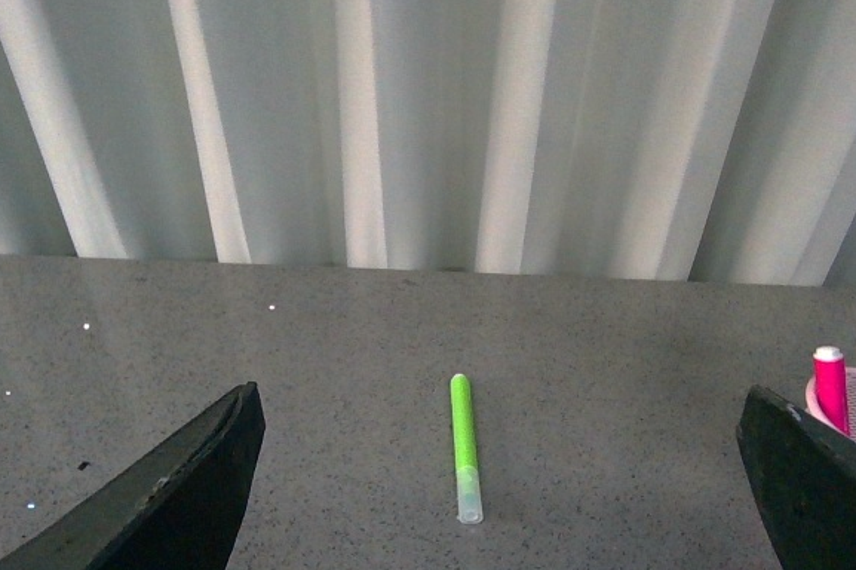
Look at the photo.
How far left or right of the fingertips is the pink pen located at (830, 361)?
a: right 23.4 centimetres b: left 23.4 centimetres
a

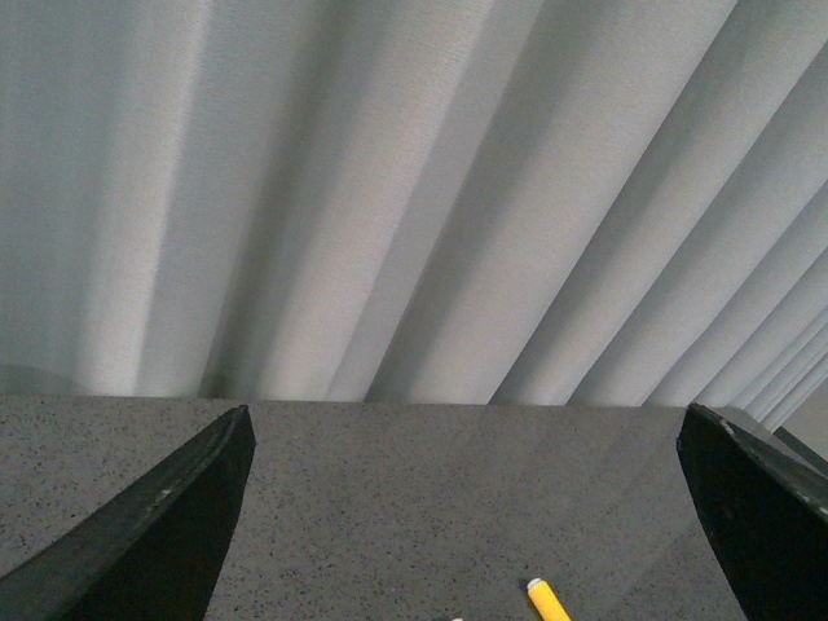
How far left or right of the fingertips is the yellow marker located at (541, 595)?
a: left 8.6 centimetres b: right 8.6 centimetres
b

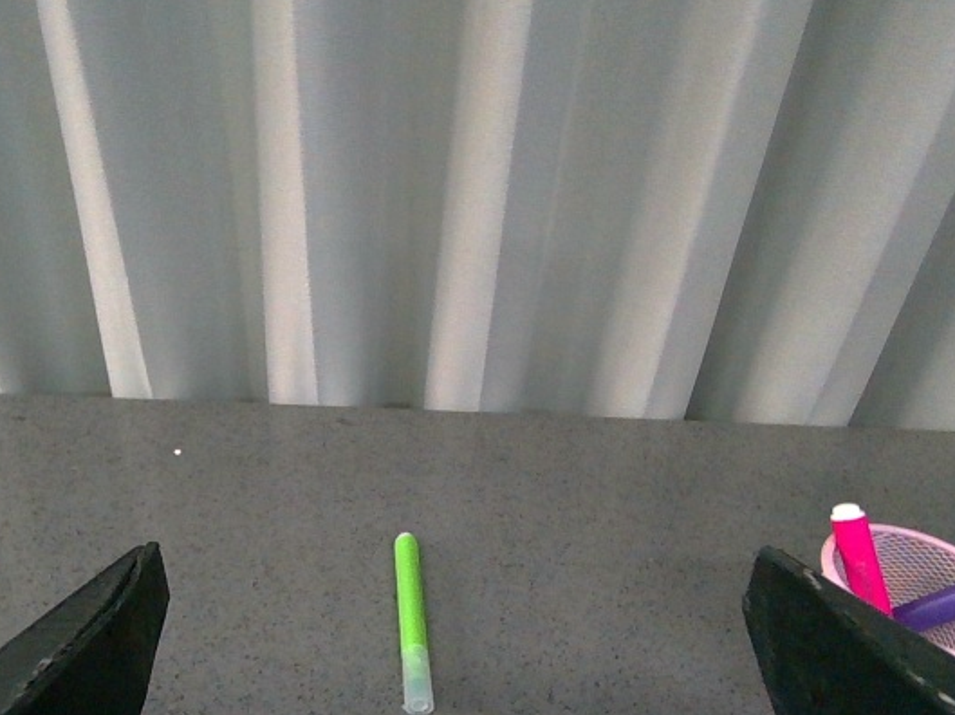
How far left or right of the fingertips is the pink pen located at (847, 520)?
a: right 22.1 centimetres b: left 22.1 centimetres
a

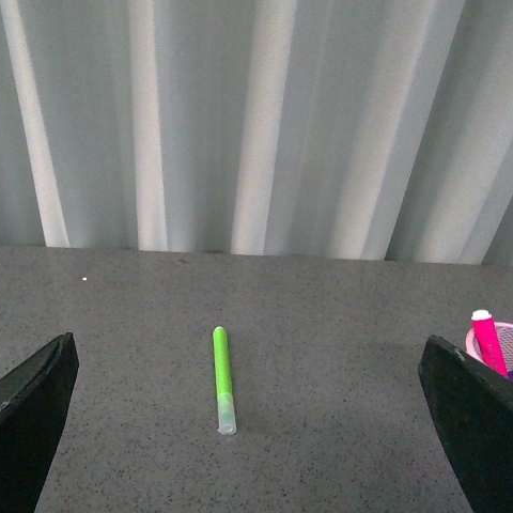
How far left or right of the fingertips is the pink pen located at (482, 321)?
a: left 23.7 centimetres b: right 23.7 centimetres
b

